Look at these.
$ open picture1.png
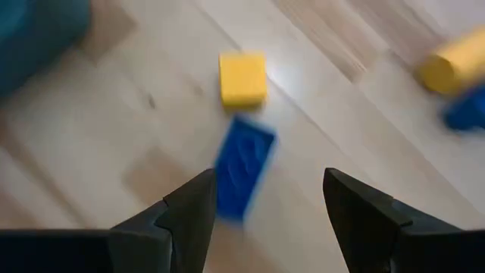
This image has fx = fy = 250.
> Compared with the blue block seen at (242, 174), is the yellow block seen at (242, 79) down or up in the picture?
up
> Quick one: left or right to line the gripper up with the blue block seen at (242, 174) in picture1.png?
left
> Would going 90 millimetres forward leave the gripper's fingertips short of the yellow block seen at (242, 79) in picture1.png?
no
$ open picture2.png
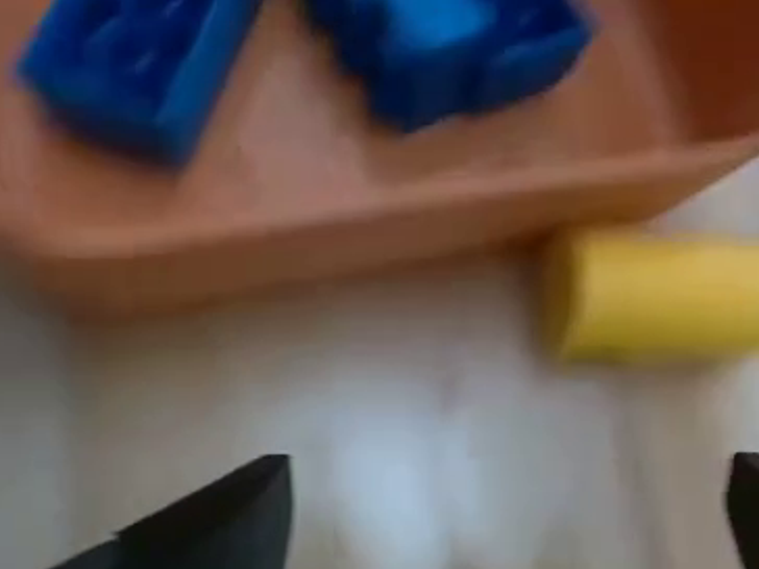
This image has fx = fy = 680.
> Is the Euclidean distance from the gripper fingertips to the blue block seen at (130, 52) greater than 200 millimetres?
no
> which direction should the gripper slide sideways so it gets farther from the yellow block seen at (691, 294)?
left
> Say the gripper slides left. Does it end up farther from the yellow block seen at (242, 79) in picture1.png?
no
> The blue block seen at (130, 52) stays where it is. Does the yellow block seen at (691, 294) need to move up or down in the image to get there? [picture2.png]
up
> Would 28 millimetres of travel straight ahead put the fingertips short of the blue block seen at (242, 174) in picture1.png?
yes
